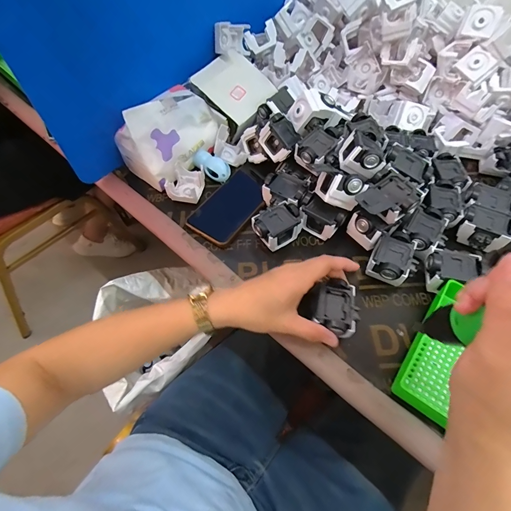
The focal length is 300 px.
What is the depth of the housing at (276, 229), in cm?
41.5
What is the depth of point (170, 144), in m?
0.433
